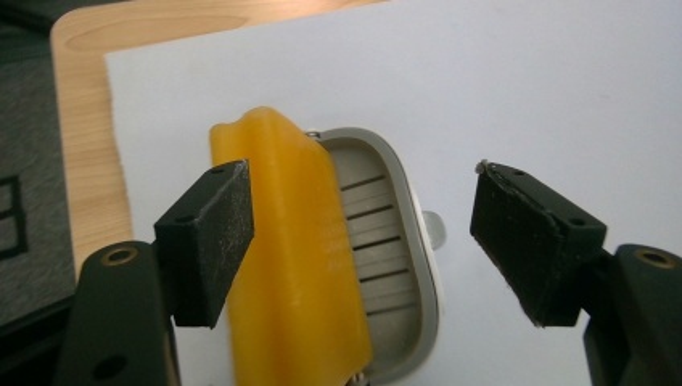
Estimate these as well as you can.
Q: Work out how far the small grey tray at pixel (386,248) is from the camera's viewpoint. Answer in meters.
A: About 0.179 m.
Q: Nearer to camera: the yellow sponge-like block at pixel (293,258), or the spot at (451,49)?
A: The yellow sponge-like block at pixel (293,258).
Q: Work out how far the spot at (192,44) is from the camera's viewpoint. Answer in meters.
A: About 0.248 m.
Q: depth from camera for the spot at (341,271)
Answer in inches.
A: About 6.4 in.
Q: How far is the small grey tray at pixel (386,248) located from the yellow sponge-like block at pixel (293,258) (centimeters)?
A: About 6.8 cm.
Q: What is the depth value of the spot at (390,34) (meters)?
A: About 0.269 m.
